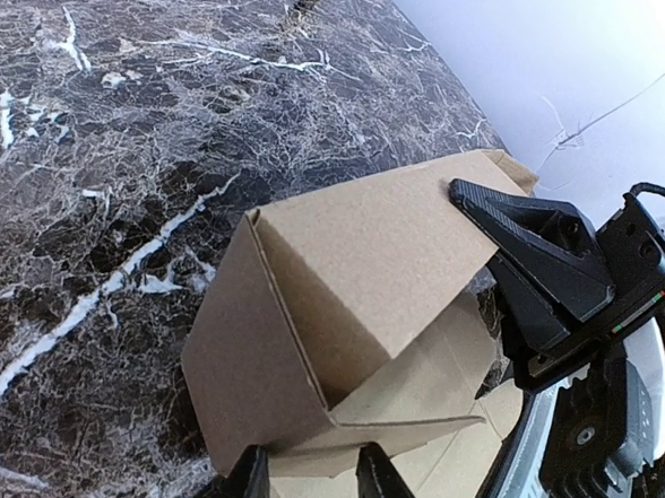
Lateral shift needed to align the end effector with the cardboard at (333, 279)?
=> right 0.1 in
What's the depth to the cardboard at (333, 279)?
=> 3.5 in
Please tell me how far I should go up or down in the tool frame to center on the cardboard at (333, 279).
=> up 1.8 in
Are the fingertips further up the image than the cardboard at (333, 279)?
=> no
